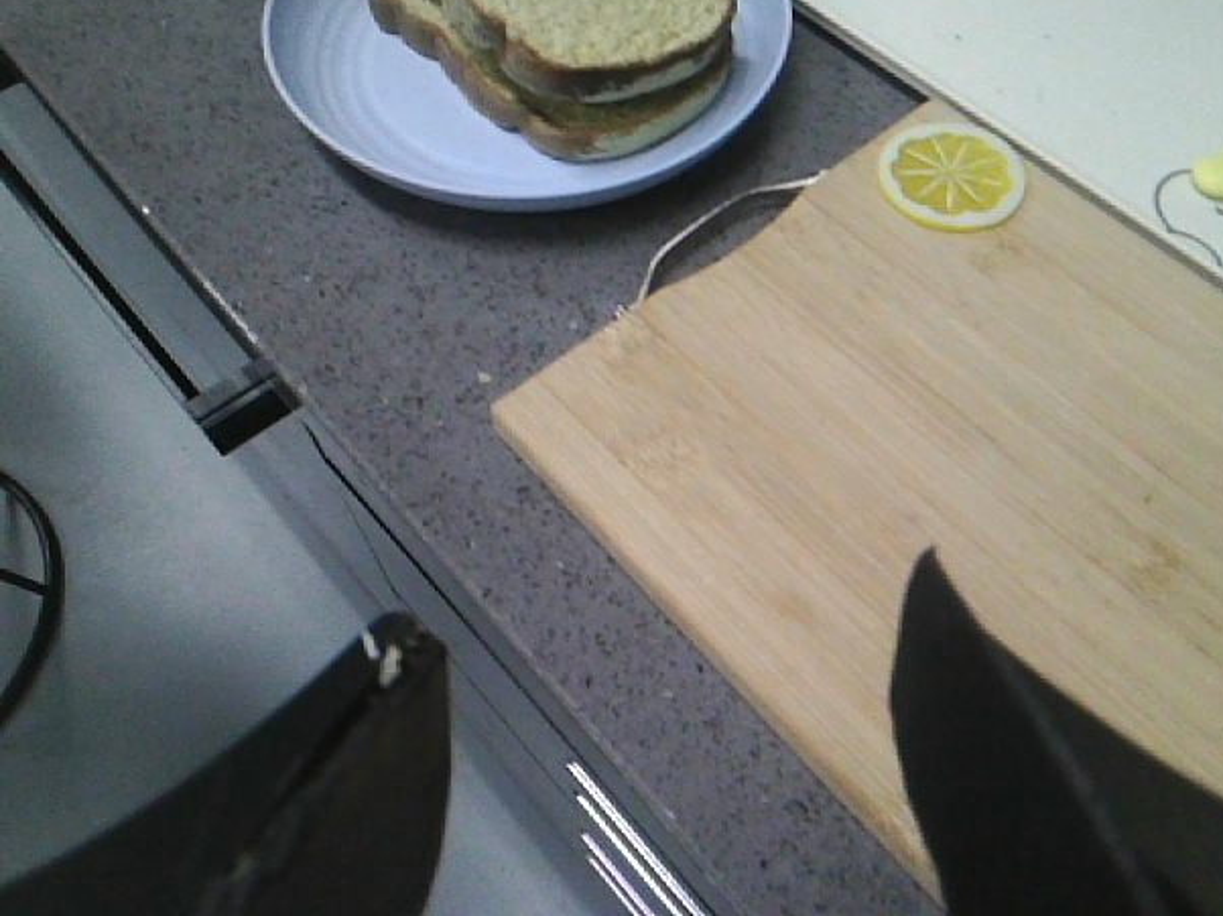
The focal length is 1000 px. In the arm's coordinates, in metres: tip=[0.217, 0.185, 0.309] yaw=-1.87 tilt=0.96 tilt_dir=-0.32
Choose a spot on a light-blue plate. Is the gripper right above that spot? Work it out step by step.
Light-blue plate: pixel (380, 104)
Where the gripper would land: (650, 911)
Offset right in the image ≈ -0.115 m
Offset up in the image ≈ 0.319 m
Image right, in the arm's axes = (cos(yaw), sin(yaw)) = (cos(-1.87), sin(-1.87)) = (-0.295, -0.956)
Image up, in the arm's axes = (-sin(yaw), cos(yaw)) = (0.956, -0.295)
Move = offset right × image right + offset up × image up = -0.115 × (-0.295, -0.956) + 0.319 × (0.956, -0.295) = (0.339, 0.016) m
New position = tip + move = (0.217, 0.185) + (0.339, 0.016) = (0.556, 0.201) m
Distance to move = √(0.339² + 0.016²) = 0.339 m
Lined up (within 0.02 m)? 0.339 ≥ 0.02, so no
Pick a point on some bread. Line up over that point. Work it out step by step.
Bread: pixel (584, 21)
Where the gripper would land: (650, 911)
Offset right in the image ≈ -0.023 m
Offset up in the image ≈ 0.306 m
Image right, in the arm's axes = (cos(yaw), sin(yaw)) = (cos(-1.87), sin(-1.87)) = (-0.295, -0.956)
Image up, in the arm's axes = (-sin(yaw), cos(yaw)) = (0.956, -0.295)
Move = offset right × image right + offset up × image up = -0.023 × (-0.295, -0.956) + 0.306 × (0.956, -0.295) = (0.299, -0.068) m
New position = tip + move = (0.217, 0.185) + (0.299, -0.068) = (0.516, 0.117) m
Distance to move = √(0.299² + (-0.068)²) = 0.307 m
Already lined up (within 0.02 m)? 0.307 ≥ 0.02, so no
